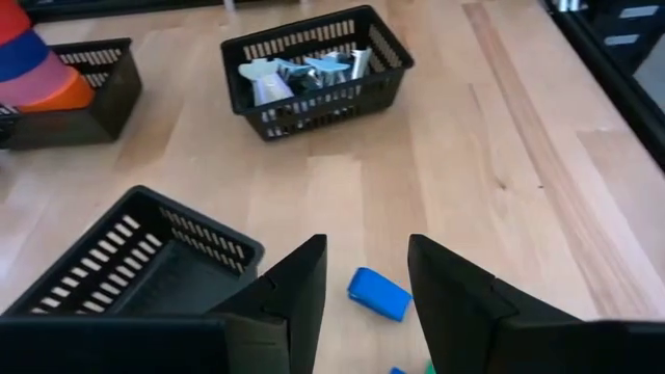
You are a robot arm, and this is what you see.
Question: Find the gripper-frame vertical offset from the pointing axis to the black basket located at (347, 30). [centimeters] Round it.
Answer: up by 9 cm

Question: How far forward must the end effector still travel before its fingertips draw even with the black basket located at (347, 30) (centimeters)? Round it.
Answer: 29 cm

